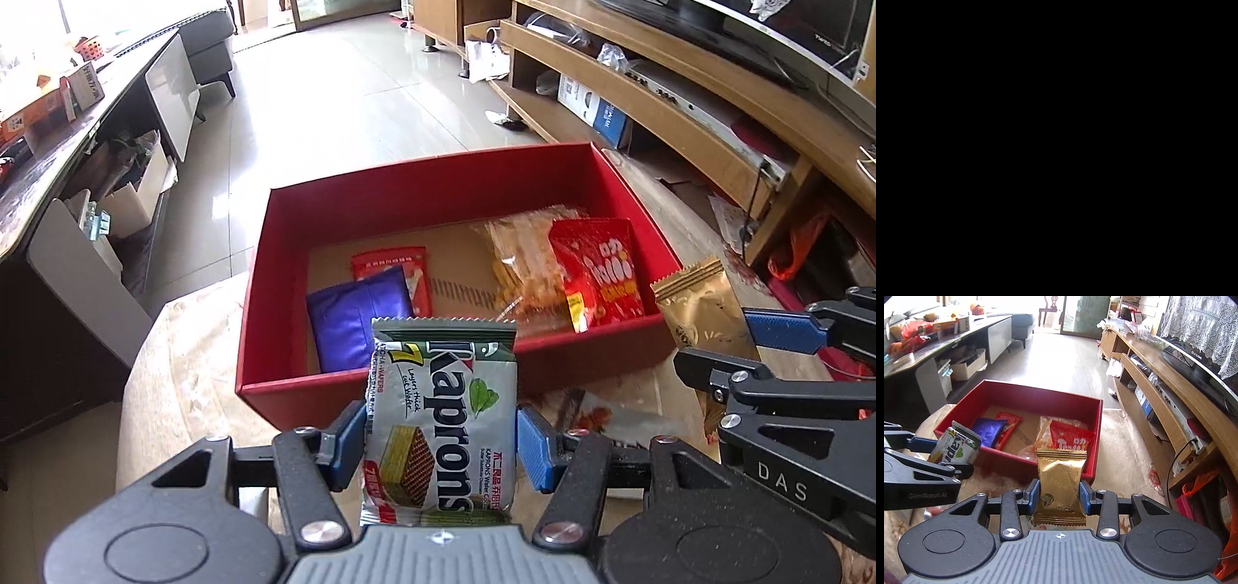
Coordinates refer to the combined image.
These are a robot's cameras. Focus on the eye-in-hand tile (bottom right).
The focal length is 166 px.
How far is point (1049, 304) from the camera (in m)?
2.423
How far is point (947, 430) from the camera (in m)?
0.168
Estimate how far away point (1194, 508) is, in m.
0.339
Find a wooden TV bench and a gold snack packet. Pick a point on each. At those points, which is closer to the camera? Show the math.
Wooden TV bench: pixel (1153, 397), depth: about 48.5 cm
Gold snack packet: pixel (1061, 480), depth: about 13.7 cm
Comparison: 13.7 < 48.5
Closer to the camera: gold snack packet
